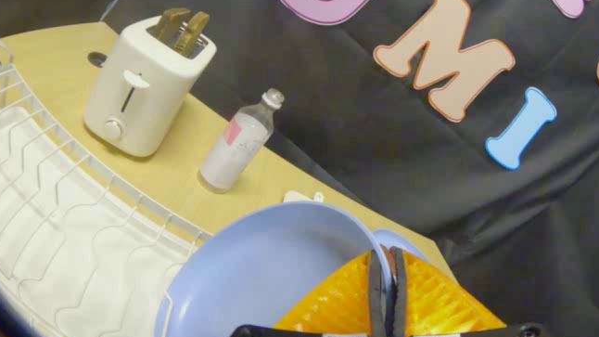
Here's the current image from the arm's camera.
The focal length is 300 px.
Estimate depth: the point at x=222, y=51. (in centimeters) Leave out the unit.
73.5
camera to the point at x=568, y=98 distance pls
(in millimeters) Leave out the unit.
720
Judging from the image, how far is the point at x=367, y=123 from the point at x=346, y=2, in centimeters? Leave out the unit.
37.9
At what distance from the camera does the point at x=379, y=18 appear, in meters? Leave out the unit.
0.669
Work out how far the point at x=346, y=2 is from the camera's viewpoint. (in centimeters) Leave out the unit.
65.5
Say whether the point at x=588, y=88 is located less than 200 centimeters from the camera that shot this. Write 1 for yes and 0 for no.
1
